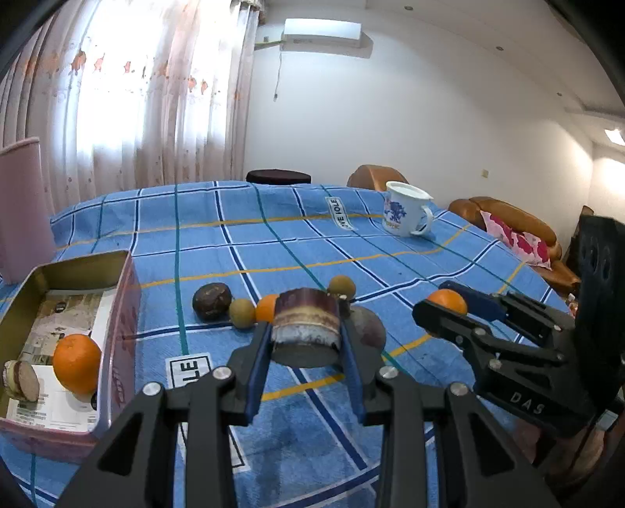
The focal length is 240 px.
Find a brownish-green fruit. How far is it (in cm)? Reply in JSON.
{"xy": [241, 311], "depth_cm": 19.0}
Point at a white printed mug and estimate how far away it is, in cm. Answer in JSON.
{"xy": [406, 208], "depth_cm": 43.2}
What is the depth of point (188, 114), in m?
1.27
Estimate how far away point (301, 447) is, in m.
0.11
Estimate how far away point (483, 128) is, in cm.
191.9
